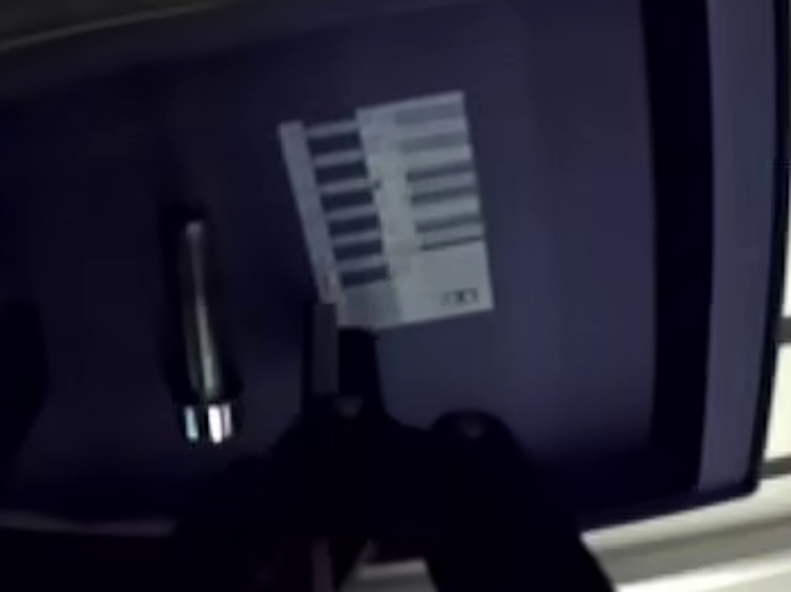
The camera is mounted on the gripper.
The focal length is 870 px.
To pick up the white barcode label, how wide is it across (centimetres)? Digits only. 3.5
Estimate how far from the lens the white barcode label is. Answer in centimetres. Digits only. 16.8
